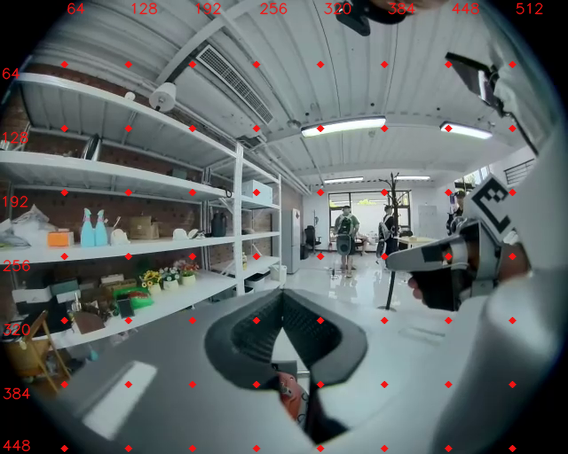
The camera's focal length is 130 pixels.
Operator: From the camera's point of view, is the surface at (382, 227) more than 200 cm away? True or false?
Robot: true
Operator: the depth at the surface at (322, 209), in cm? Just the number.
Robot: 531
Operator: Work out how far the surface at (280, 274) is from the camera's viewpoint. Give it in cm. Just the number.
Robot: 215
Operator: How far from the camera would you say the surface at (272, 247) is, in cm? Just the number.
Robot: 320
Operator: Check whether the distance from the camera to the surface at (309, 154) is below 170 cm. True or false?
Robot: false
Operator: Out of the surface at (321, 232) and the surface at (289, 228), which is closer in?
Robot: surface at (289, 228)
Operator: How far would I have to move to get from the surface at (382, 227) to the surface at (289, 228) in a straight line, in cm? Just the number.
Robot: 236
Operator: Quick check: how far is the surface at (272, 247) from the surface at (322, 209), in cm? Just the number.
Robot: 305
